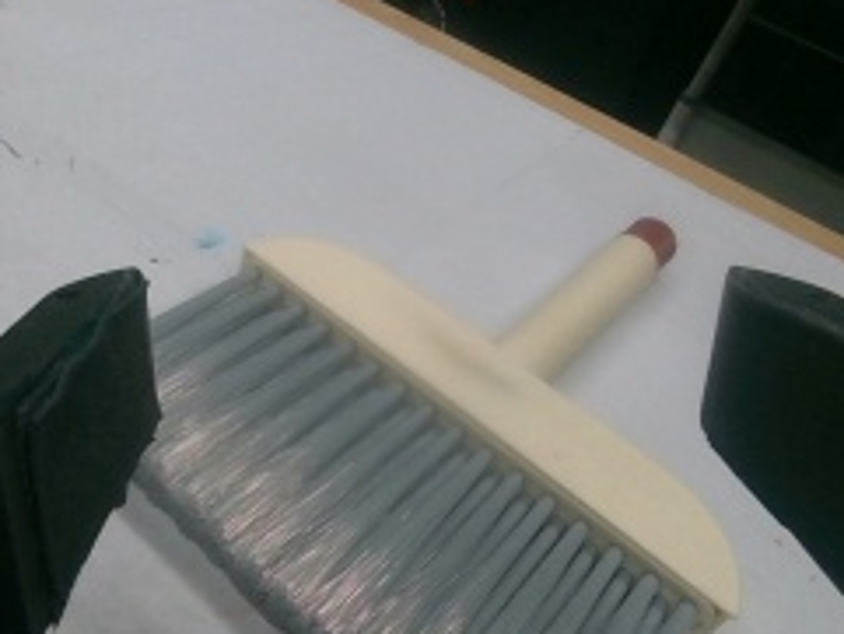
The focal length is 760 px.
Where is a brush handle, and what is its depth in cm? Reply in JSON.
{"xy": [555, 334], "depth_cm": 24.9}
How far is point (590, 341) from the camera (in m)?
0.264
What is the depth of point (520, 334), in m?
0.245
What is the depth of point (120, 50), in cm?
36.0
